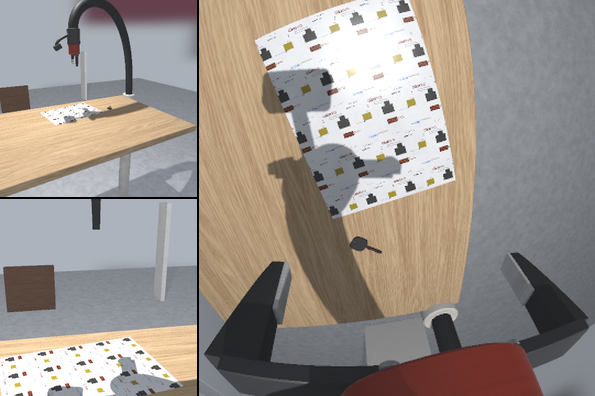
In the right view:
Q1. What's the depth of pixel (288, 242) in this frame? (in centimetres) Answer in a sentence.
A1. The distance between the lens and pixel (288, 242) is 41.0 cm.

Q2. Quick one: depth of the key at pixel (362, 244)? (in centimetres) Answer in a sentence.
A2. The estimated depth of the key at pixel (362, 244) from the camera is 43.5 cm.

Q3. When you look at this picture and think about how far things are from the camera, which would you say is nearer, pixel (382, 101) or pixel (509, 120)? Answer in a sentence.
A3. For pixel (382, 101) versus pixel (509, 120), closer to the camera is pixel (382, 101).

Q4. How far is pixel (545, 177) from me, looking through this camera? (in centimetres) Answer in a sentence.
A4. Pixel (545, 177) sits 161.3 cm from the camera.

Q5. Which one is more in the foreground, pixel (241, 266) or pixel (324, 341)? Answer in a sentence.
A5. Looking at pixel (241, 266) and pixel (324, 341), what sits nearer the lens is pixel (241, 266).

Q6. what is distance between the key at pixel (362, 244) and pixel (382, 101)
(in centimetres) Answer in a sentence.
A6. The distance separating the key at pixel (362, 244) and pixel (382, 101) is roughly 24.1 cm.

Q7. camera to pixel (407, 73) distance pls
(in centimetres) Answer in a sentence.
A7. The z-distance from the camera to pixel (407, 73) is 31.5 cm.

